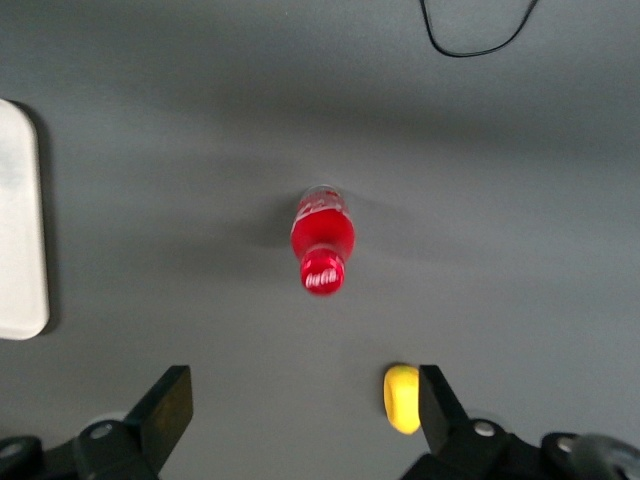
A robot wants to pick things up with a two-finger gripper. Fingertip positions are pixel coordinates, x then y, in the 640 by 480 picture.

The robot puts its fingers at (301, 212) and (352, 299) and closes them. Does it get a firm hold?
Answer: Yes

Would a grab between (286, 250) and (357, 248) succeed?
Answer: Yes

